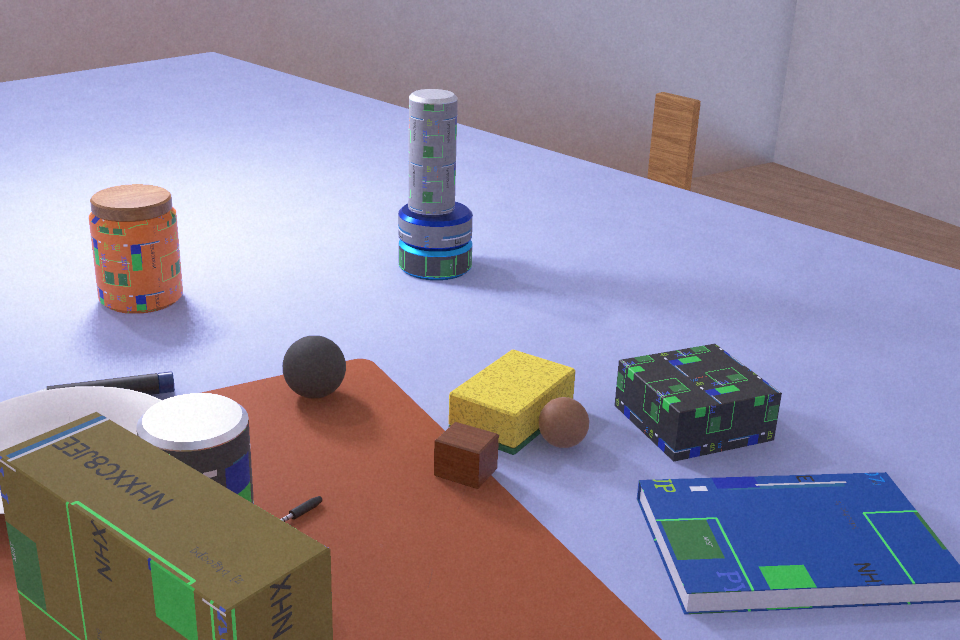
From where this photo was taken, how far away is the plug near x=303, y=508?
84.8 cm
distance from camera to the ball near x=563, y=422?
92.8 cm
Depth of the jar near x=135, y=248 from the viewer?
113.2 cm
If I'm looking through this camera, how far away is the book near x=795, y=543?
80.9 cm
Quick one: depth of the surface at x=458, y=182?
160.1 cm
